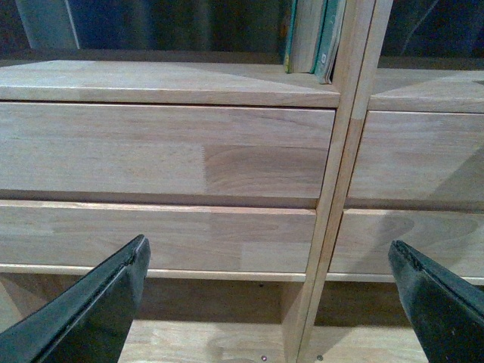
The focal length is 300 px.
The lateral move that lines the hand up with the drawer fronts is 107 mm left.
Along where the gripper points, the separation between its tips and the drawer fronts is 293 mm.
